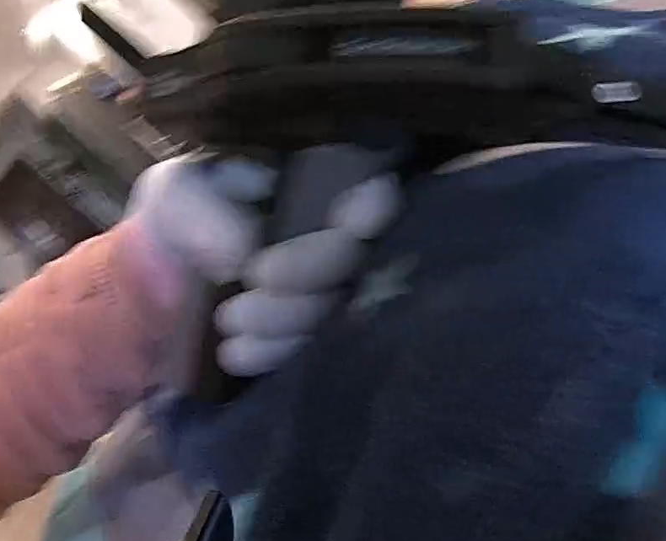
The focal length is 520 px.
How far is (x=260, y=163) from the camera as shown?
0.148m

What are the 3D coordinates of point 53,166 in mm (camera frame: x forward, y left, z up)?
(4869, 2900, 1215)

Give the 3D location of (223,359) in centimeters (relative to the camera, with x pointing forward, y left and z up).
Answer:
(18.4, 4.0, -3.1)

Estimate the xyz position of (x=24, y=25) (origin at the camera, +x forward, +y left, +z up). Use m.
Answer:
(3.606, 2.630, 2.280)

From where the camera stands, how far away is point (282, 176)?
0.484 ft

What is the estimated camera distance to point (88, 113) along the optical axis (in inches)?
172.43

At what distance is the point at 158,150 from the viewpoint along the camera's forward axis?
4573mm

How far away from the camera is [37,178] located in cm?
486.0

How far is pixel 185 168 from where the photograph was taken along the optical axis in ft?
0.526

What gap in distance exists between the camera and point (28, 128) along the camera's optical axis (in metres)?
4.580

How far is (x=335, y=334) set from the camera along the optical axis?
173 mm

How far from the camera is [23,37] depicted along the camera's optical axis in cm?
378.9

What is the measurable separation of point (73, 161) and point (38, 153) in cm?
42.9
